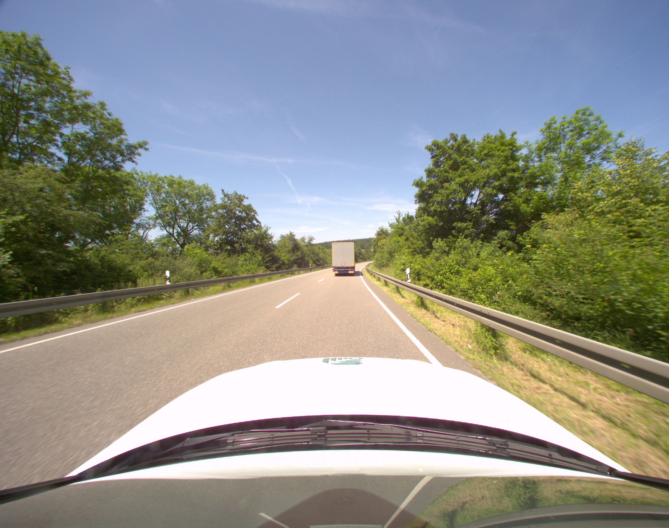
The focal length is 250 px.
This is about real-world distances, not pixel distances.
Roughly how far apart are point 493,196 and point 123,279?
20191 mm

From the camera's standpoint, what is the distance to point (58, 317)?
7.76 meters

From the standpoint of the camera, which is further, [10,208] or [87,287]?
[87,287]

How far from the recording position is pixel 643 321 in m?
4.04

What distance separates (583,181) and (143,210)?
47411 mm

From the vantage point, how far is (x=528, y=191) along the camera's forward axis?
1424cm

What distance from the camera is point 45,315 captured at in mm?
7507

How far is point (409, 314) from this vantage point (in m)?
7.22

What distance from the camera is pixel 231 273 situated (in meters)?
22.0

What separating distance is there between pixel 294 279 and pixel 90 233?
15.5m

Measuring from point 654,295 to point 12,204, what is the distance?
16.4 meters

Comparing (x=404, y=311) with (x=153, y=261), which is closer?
(x=404, y=311)

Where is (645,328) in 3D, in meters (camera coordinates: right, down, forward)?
(4.58, 0.97, 3.74)

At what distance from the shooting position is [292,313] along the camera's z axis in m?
7.62

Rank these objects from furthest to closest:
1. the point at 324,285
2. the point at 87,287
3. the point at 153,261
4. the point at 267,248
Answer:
the point at 267,248
the point at 324,285
the point at 153,261
the point at 87,287

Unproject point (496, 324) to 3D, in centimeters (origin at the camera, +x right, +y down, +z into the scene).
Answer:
(247, 97, 393)

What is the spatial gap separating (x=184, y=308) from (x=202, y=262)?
13.4 meters

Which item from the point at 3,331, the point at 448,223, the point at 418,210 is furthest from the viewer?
the point at 418,210

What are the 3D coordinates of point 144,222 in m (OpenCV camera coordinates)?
(-24.87, -5.07, 31.93)

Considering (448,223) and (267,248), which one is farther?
(267,248)

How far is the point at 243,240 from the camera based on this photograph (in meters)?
32.4

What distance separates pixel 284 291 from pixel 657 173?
16287mm

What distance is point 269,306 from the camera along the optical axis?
9020mm
